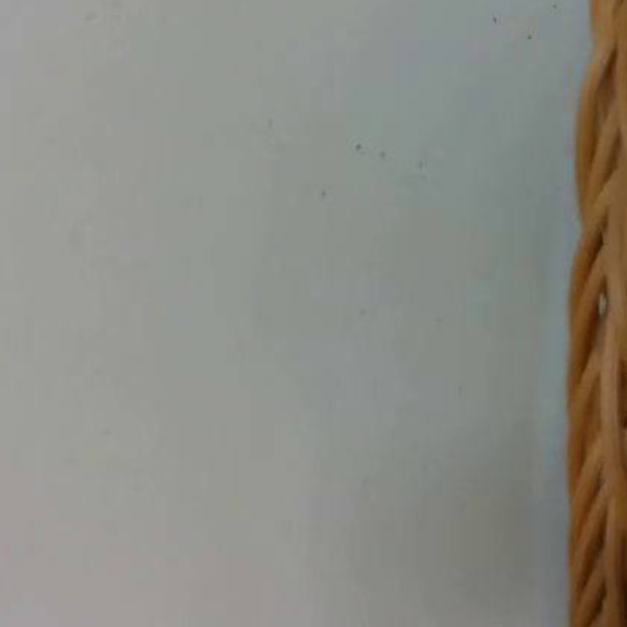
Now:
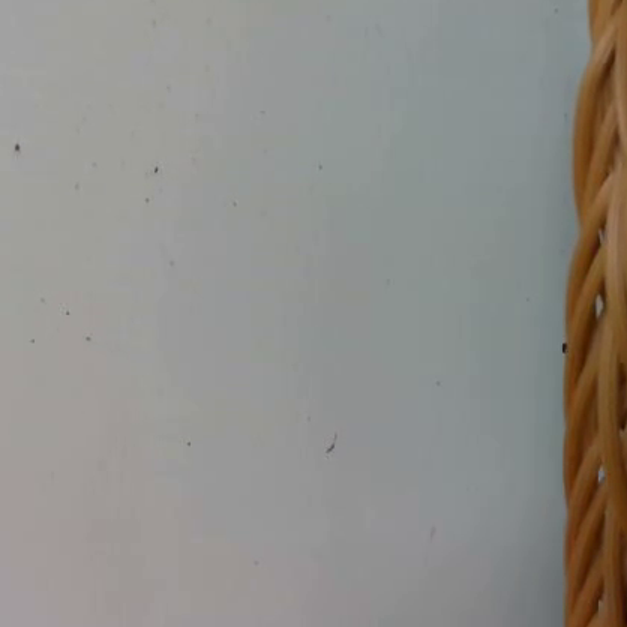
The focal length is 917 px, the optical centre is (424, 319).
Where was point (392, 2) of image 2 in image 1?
[97, 480]
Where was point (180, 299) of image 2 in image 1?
out of view
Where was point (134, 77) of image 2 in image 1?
out of view
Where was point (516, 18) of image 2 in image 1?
[314, 422]
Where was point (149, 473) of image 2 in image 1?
out of view
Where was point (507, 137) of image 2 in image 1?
[309, 586]
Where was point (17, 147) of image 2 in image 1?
out of view
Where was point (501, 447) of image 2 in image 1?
out of view
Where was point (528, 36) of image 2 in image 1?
[335, 439]
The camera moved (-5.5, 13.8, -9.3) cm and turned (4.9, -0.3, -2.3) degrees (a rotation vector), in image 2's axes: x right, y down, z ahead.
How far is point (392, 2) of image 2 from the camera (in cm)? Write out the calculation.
Same point in image 1: (97, 480)
Lens distortion: small
With the camera's turn undone = (97, 480) rotated by (-4.9, 0.3, 2.3) degrees = (89, 548)
Shift in y = 548 - 2 = 546 px
Pixels from centre = 548 - 319 = 229 px
Depth = (focal length × move down - pixels from centre × move ahead) / shift = (917 × 13.8 - 229 × (-9.3)) / 546 = (12654.6 - (-2129.7)) / 546 = 14784.3 / 546 = 27.1 cm
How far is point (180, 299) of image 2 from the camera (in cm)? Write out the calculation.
Same point in image 1: out of view, so can't triangulate
Depth ≈ 23.7 cm
